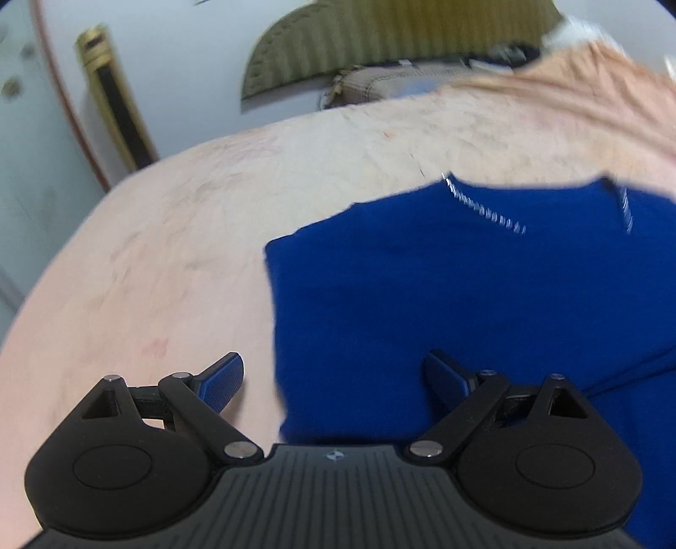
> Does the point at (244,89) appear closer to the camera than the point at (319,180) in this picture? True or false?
false
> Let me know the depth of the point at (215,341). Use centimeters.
19 centimeters
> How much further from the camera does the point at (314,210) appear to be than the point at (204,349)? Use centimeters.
9 centimeters
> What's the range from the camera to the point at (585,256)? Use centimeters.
17 centimeters
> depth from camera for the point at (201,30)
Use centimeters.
86 centimeters
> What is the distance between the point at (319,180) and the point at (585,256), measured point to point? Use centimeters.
26 centimeters
